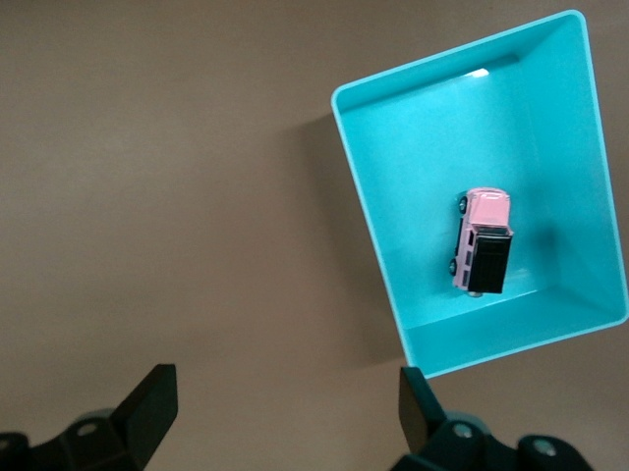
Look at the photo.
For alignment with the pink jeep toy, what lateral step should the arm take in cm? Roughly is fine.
Right by 20 cm
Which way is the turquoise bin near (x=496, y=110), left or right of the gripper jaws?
Right
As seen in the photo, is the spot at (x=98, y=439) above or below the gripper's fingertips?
Below
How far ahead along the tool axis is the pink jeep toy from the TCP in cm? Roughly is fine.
28 cm
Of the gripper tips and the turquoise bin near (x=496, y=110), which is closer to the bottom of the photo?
The gripper tips
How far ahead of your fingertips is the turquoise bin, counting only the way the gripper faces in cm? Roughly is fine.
31 cm
